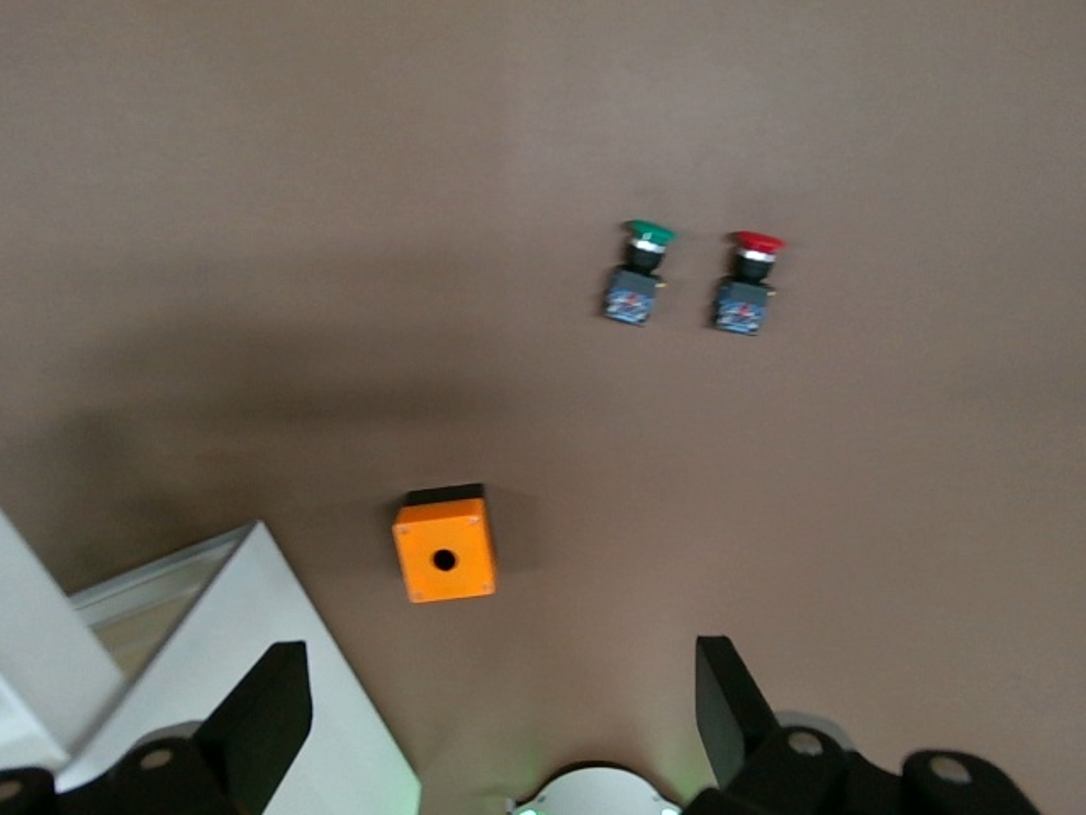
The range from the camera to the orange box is 55.5 cm.
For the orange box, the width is 8.1 cm.
